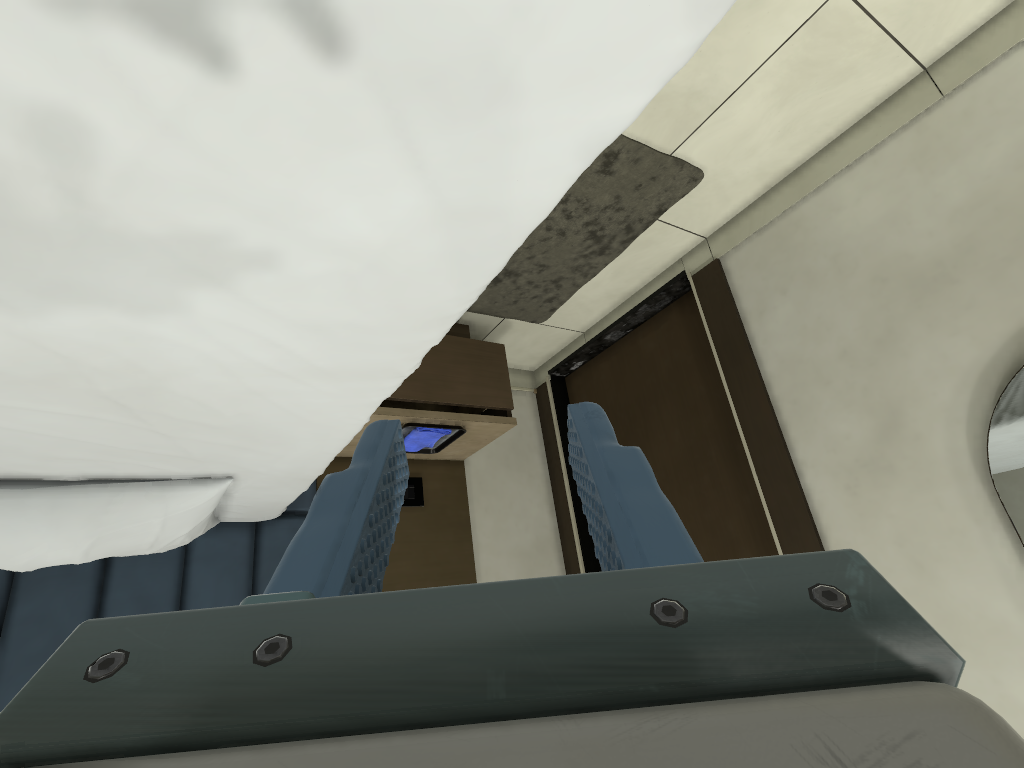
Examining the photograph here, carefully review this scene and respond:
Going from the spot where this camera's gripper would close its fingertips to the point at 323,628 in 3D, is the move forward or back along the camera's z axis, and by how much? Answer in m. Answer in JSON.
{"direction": "back", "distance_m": 0.094}

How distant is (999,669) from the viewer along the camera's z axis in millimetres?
953

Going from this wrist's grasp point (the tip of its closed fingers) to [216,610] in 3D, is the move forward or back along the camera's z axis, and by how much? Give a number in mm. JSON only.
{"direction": "back", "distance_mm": 90}

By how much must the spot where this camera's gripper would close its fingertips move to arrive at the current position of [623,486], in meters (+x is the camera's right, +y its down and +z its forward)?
(0.032, 0.005, -0.048)

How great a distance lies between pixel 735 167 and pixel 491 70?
47.36 inches

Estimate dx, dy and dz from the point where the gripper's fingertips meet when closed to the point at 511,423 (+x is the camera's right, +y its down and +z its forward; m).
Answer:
(0.006, 0.106, 1.477)

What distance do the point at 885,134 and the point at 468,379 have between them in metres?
1.211

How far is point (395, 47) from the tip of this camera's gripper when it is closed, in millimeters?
285

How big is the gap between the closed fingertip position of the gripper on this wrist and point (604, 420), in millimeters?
38

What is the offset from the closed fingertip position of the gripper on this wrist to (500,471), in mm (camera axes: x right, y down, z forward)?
(-36, 319, 1852)

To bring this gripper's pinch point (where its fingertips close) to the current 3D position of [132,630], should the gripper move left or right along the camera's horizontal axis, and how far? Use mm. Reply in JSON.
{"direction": "left", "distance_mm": 44}

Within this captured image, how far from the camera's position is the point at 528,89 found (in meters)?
0.363

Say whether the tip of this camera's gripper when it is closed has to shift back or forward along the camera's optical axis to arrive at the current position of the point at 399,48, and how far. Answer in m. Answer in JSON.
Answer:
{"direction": "forward", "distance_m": 0.163}

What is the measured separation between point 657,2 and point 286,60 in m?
0.231

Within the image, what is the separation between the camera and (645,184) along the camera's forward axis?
1.341 meters

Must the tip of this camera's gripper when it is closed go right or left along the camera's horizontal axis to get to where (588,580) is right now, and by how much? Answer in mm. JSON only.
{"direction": "right", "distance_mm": 18}

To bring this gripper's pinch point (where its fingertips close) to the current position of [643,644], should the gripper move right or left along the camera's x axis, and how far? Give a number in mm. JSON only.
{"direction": "right", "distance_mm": 24}

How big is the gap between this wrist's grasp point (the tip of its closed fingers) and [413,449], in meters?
1.539

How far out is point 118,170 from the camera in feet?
1.225

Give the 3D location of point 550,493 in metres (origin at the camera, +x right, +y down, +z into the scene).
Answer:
(0.154, 0.438, 2.096)
